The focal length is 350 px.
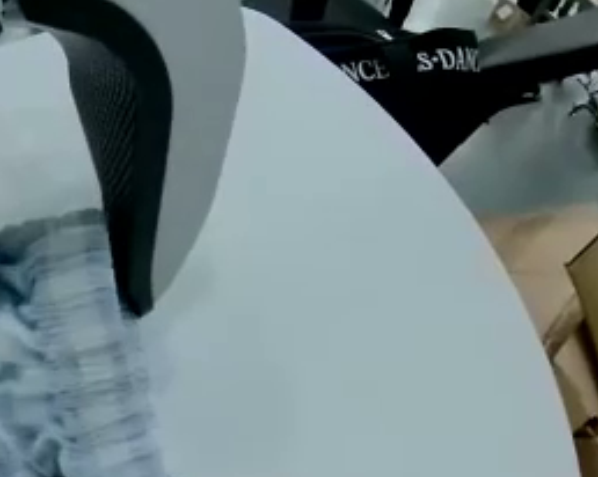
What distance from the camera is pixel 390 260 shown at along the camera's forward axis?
181 millimetres

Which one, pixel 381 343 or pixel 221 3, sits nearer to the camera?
pixel 221 3

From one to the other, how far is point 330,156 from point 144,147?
136 mm

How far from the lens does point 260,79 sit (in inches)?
8.57

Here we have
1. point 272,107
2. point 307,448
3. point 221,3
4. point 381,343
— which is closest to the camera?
point 221,3

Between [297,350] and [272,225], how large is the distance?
0.056 metres

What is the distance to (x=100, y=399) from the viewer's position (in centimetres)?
7.8

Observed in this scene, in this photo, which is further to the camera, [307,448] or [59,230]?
[307,448]

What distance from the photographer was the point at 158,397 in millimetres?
106

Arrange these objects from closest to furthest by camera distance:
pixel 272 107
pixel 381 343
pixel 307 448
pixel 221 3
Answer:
pixel 221 3 < pixel 307 448 < pixel 381 343 < pixel 272 107

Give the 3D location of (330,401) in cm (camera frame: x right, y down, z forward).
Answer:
(1.5, 6.1, 13.3)

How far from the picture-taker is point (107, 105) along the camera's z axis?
8.2 cm

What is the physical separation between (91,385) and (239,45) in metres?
0.094

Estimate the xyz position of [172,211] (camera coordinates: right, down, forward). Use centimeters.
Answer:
(-3.2, -0.8, 8.9)

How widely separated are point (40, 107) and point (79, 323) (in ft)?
0.457

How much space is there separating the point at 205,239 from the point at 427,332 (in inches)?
4.30

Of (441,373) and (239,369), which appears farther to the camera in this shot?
(441,373)

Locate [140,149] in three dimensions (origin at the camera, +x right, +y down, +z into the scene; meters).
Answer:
(-0.034, -0.022, 0.077)

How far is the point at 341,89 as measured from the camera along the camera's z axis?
243 mm

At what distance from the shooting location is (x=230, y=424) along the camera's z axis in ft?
0.368

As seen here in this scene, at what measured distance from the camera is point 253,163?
178 millimetres

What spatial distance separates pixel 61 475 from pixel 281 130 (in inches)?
7.40

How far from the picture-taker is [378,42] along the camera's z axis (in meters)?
0.440
